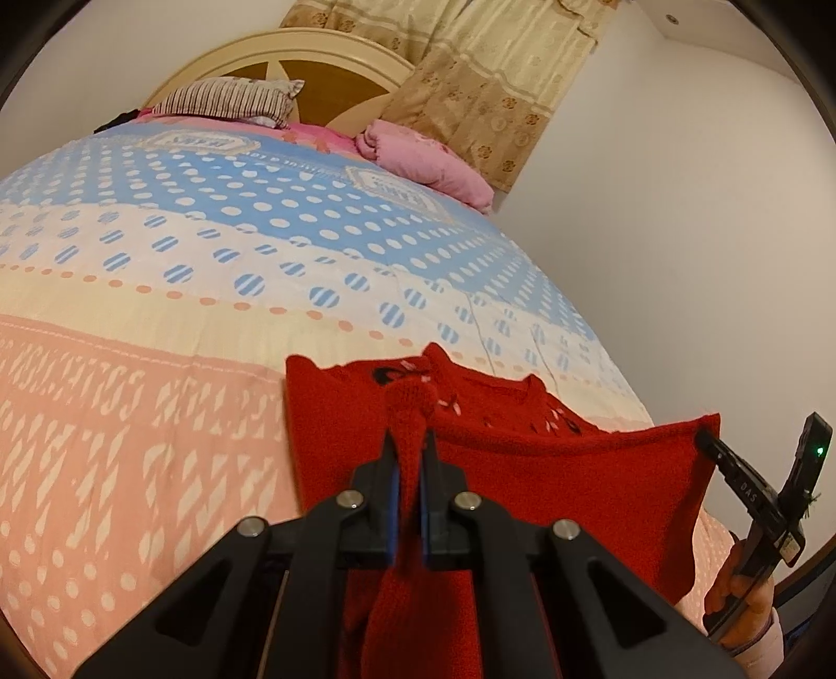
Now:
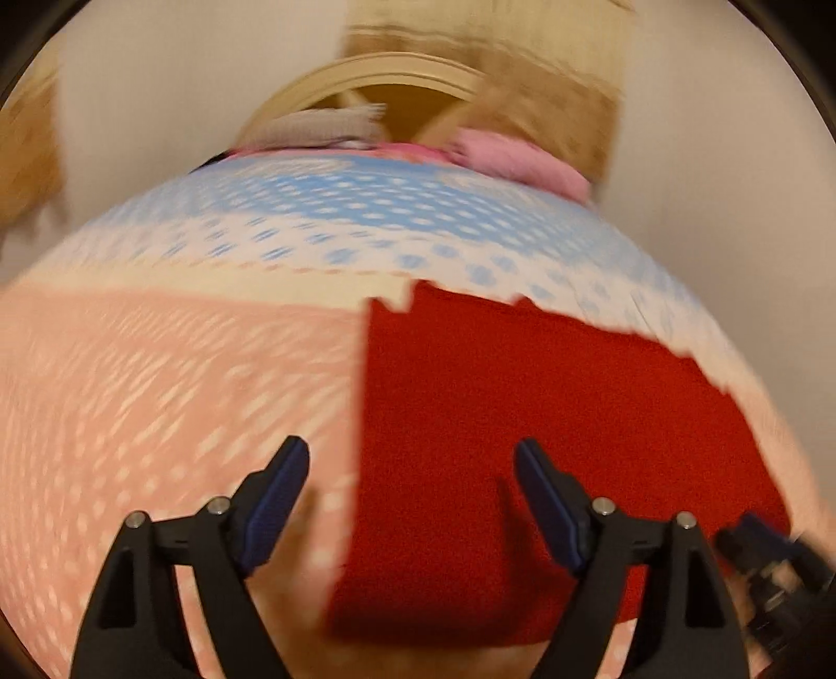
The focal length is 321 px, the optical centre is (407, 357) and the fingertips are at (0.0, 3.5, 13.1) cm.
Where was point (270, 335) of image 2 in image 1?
[184, 399]
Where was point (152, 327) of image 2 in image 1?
[48, 378]
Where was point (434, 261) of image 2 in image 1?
[346, 296]
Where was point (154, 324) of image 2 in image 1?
[50, 374]
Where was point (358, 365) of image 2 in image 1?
[280, 442]
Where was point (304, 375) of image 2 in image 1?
[230, 456]
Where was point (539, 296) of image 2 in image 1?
[447, 339]
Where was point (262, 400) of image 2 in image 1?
[195, 493]
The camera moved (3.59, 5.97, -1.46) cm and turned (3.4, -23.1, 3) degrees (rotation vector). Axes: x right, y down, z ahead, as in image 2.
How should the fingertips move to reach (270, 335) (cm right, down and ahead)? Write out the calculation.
Match in image 1: (184, 399)
Lens distortion: too large to triangulate
Depth ≈ 21.9 cm
Right of the camera ≈ -10.0 cm
Down from the camera ≈ -1.6 cm
From the fingertips = (right, down, depth) - fingertips = (-10.0, -1.6, 21.9) - (0.0, 3.5, 13.1) = (-10.0, -5.1, 8.8) cm
Would closing now pinch that exact spot? no
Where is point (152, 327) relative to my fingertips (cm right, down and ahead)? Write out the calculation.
Match in image 1: (48, 378)
Lens distortion: too large to triangulate
Depth ≈ 20.8 cm
Right of the camera ≈ -21.7 cm
Down from the camera ≈ -2.6 cm
From the fingertips = (right, down, depth) - fingertips = (-21.7, -2.6, 20.8) - (0.0, 3.5, 13.1) = (-21.7, -6.1, 7.7) cm
Would closing now pinch that exact spot? no
